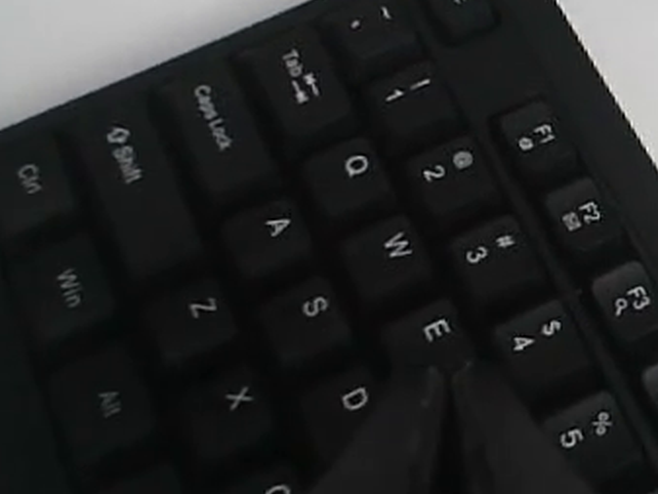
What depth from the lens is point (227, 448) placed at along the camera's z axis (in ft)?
0.59

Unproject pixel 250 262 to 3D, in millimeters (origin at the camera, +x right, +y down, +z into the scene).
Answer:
(-15, 3, 191)

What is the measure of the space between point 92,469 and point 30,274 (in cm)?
4.1

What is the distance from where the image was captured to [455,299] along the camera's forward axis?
186mm

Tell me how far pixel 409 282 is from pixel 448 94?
0.04 m

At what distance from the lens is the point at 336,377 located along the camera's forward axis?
0.18 m

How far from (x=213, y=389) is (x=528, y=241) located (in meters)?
0.07

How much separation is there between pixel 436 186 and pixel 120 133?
66mm

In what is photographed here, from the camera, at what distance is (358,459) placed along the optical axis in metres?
0.09

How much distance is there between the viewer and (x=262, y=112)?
0.666 ft

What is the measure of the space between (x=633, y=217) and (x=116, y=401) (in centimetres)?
10.6

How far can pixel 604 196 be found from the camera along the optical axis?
18.8 cm

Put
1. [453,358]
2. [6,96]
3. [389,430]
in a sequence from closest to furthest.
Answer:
[389,430] < [453,358] < [6,96]

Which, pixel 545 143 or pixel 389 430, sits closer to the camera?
pixel 389 430

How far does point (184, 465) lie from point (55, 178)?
6.5 centimetres

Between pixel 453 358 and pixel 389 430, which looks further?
pixel 453 358

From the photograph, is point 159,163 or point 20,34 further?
point 20,34

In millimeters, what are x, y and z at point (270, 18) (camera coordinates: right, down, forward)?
(-13, -50, 213)

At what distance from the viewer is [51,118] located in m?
0.21

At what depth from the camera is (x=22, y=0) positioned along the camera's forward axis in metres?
0.24

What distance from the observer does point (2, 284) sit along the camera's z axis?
200mm

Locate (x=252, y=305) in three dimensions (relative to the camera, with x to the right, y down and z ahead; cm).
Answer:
(-1.5, 1.1, 19.0)

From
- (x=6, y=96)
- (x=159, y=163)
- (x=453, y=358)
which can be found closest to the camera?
(x=453, y=358)
